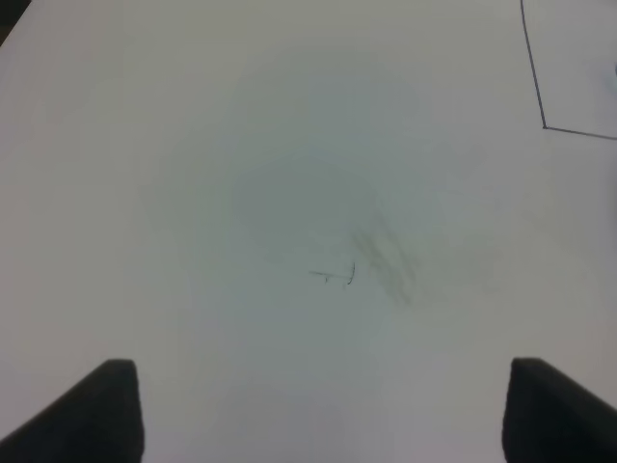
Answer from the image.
the spot at pixel <407, 168> or the spot at pixel <289, 424> nearer camera	The spot at pixel <289, 424>
the spot at pixel <48, 376> or the spot at pixel <216, 227> nearer camera	The spot at pixel <48, 376>
the spot at pixel <188, 109> camera depth	48 centimeters
the spot at pixel <397, 191> depth	45 centimeters
distance camera to the spot at pixel <178, 174>	44 centimeters
est. distance the spot at pixel <407, 168> to the spot at pixel <48, 376>	29 centimeters
